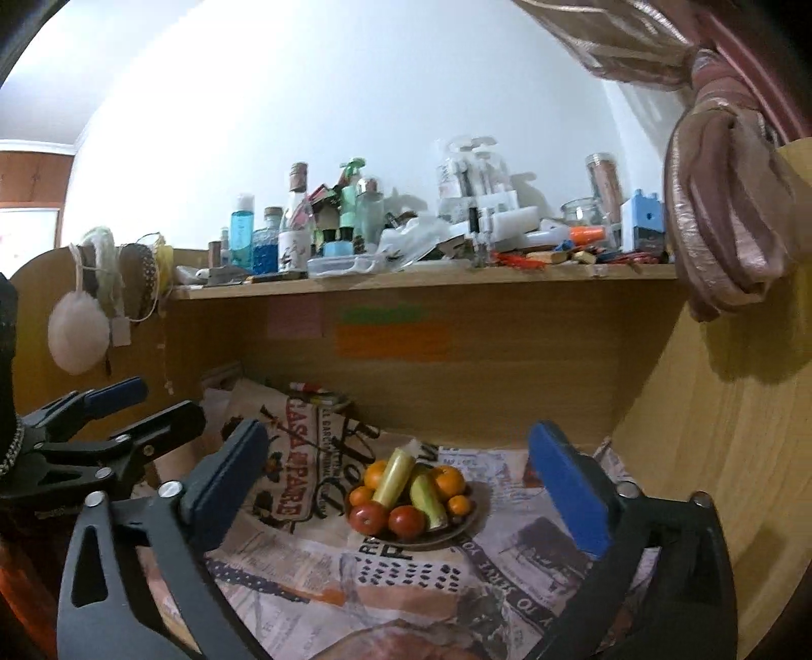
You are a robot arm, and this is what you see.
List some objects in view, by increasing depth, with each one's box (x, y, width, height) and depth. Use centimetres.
1. blue and white box: [622, 189, 44, 65], 27.6 cm
2. clear plastic container: [307, 254, 79, 25], 32.0 cm
3. brown plate: [344, 486, 136, 64], 33.0 cm
4. red apple: [388, 506, 38, 35], 33.3 cm
5. clear plastic container: [561, 198, 42, 28], 33.4 cm
6. red apple: [349, 501, 39, 35], 33.5 cm
7. glass bottle: [278, 162, 37, 111], 38.1 cm
8. orange fruit: [447, 495, 25, 22], 38.3 cm
9. glass bottle: [252, 207, 32, 68], 40.5 cm
10. orange fruit: [349, 486, 25, 21], 40.6 cm
11. orange fruit: [431, 465, 35, 36], 42.0 cm
12. orange fruit: [363, 460, 25, 31], 44.1 cm
13. green spray bottle: [339, 157, 27, 71], 46.9 cm
14. blue liquid bottle: [230, 194, 24, 76], 48.3 cm

